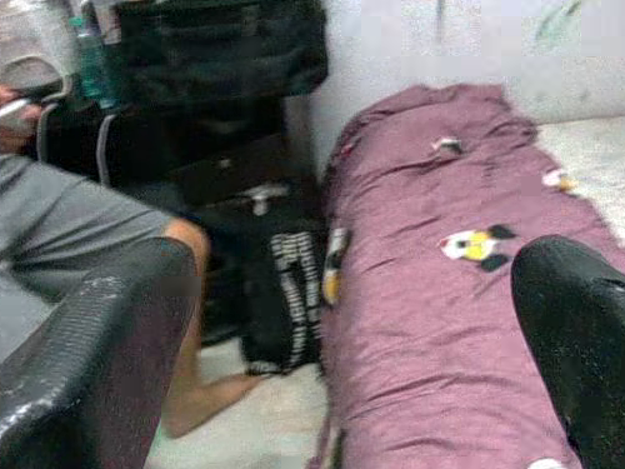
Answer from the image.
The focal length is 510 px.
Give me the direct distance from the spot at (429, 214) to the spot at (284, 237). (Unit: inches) 14.5 in
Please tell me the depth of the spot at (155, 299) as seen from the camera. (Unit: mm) 82 mm
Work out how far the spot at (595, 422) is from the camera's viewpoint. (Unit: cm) 7.4 cm
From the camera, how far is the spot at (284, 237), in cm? 116.5 cm
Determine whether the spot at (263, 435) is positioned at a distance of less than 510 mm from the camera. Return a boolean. False
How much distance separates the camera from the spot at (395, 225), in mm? 906 mm
